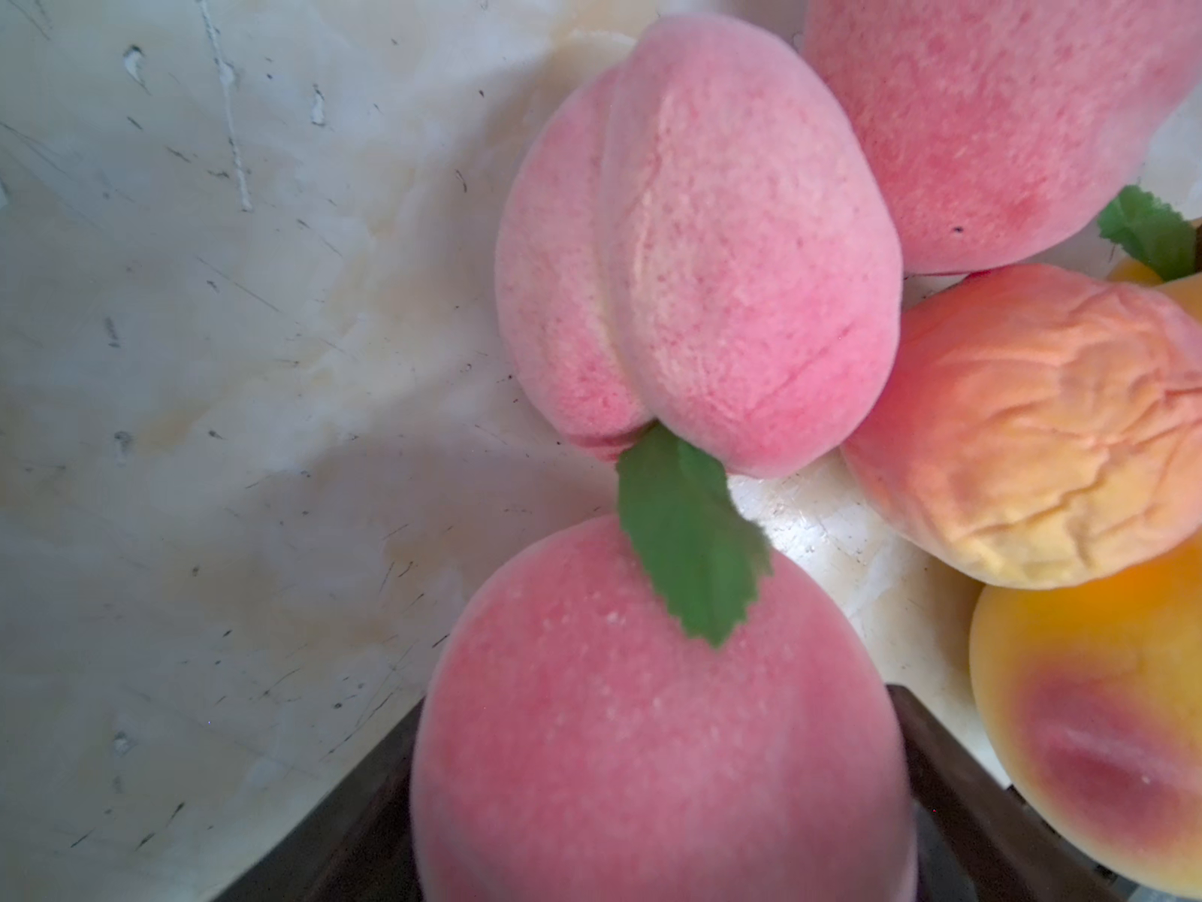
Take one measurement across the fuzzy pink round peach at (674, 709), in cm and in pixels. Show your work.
Real span ≈ 6.4 cm
Edge pixels: (424, 709), (892, 709)
Apparent span = 892 - 424 = 468 px
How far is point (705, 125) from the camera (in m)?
0.07
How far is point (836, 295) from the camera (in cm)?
6.7
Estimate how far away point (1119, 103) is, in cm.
8.6
